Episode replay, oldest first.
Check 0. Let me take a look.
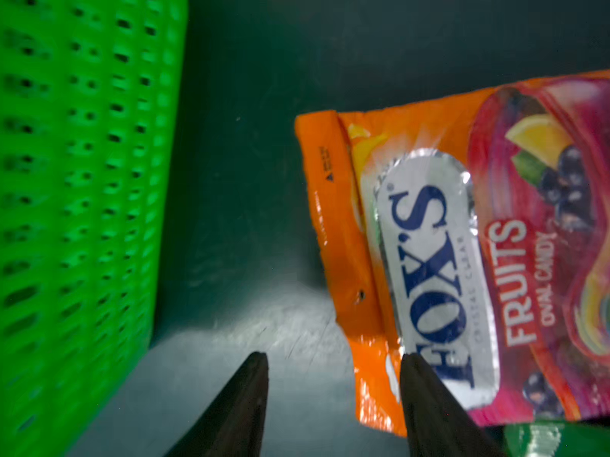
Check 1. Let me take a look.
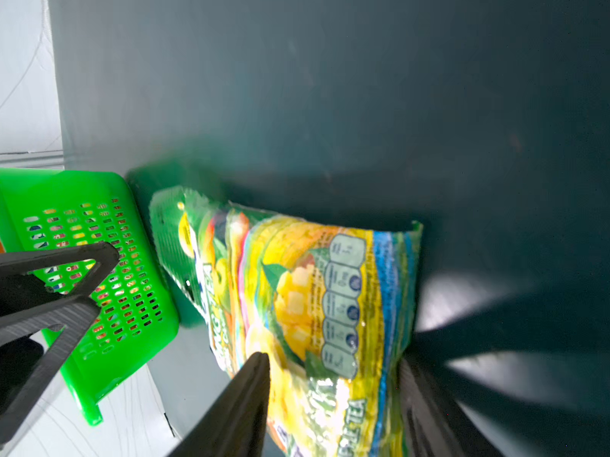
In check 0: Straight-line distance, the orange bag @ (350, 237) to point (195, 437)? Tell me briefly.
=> Around 2.7in.
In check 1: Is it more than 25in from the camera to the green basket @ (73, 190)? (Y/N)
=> N
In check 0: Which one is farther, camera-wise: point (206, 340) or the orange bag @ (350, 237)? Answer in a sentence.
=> Point (206, 340) lies farther out.
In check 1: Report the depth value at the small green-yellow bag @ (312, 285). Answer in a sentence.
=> That's 3.2in.
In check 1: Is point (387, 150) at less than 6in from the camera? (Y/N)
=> Y
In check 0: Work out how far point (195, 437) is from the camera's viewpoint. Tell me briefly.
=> Maybe 2.4in.
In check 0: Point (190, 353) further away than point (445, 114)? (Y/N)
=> Y
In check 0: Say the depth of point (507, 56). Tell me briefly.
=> Estimated at 3.9in.
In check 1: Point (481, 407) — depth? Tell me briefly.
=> Looks like 3.1in.
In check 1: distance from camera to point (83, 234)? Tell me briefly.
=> Estimated at 10.3in.
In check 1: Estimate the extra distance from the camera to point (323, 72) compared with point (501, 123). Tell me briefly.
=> 1.2in farther.
